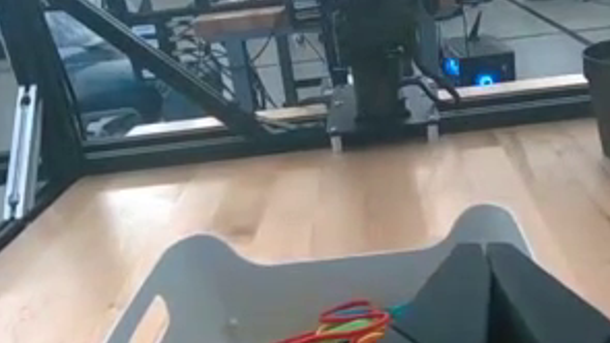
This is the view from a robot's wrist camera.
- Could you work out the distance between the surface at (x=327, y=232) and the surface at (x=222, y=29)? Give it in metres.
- ~1.425 m
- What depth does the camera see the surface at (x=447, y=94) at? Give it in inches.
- ~30.8 in
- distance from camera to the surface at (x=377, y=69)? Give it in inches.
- ~28.8 in
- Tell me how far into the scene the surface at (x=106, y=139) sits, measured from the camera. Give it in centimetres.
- ~83.0 cm
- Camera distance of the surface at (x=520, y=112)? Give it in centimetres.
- ~74.2 cm
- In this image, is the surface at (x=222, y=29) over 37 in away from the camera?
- Yes
